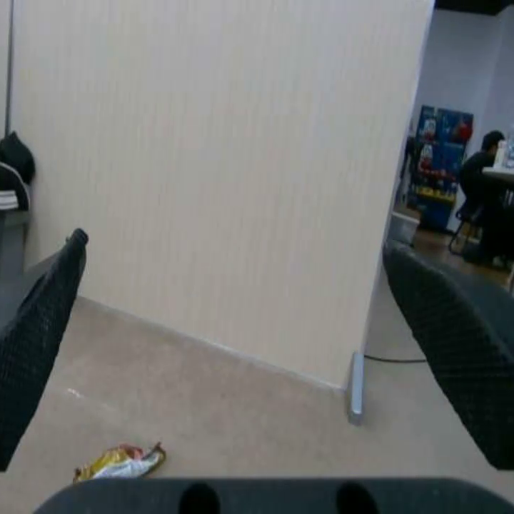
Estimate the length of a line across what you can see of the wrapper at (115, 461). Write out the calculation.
True size ≈ 15.5 cm
Opposite edges: (88, 464), (166, 458)
Apparent size = √((166 − 88)² + (464 − 458)²) = 78 px
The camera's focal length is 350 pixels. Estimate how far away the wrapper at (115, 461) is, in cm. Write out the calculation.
Distance = focal length × true size / apparent size = 350 × 15.5 / 78 = 69.6 cm
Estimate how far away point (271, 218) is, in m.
1.10
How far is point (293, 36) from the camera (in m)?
1.01
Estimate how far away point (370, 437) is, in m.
0.93
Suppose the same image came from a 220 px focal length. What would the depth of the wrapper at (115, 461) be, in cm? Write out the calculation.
Distance = focal length × true size / apparent size = 220 × 15.5 / 78 = 43.7 cm
